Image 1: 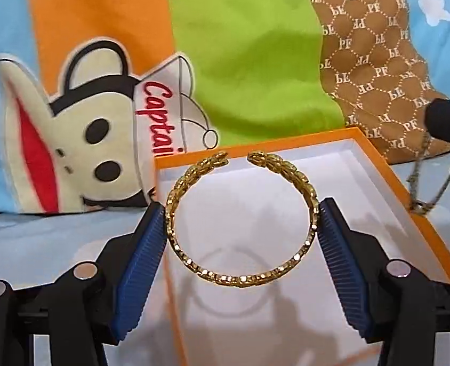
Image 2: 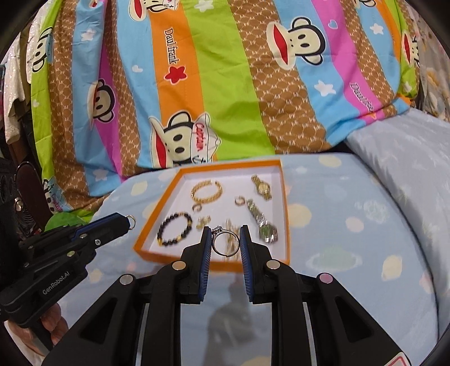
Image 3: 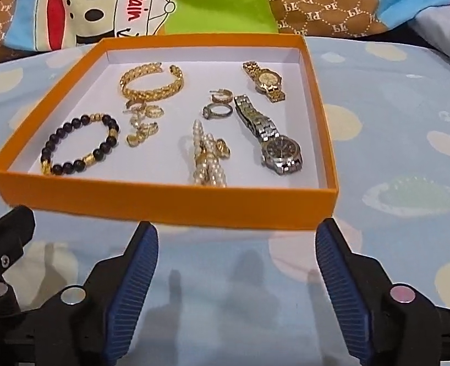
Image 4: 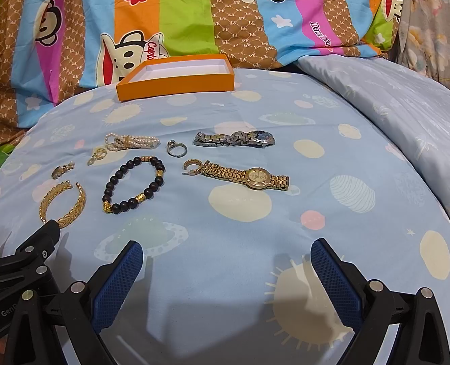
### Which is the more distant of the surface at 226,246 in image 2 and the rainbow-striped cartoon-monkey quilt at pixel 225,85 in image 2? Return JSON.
{"result": "rainbow-striped cartoon-monkey quilt at pixel 225,85 in image 2"}

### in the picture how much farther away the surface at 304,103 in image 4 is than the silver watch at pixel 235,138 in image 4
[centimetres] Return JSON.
{"result_cm": 8.5}

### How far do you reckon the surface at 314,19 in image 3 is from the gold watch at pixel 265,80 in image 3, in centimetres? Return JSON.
{"result_cm": 16.4}

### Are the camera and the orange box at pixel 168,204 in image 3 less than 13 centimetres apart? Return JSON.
{"result": false}

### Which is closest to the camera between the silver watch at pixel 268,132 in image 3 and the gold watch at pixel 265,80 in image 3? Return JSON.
{"result": "silver watch"}

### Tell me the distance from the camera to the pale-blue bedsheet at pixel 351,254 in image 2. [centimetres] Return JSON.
{"result_cm": 16.4}

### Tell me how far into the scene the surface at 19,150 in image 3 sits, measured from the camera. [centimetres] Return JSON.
{"result_cm": 20.7}

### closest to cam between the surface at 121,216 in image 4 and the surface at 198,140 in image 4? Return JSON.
{"result": "surface at 121,216 in image 4"}

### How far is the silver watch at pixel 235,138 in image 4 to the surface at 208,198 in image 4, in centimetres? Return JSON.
{"result_cm": 8.0}

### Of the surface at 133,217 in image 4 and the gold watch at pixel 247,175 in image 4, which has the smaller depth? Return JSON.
{"result": "surface at 133,217 in image 4"}

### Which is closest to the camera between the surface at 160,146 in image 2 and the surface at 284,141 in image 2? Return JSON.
{"result": "surface at 284,141 in image 2"}

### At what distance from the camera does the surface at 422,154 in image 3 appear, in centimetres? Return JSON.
{"result_cm": 21.2}

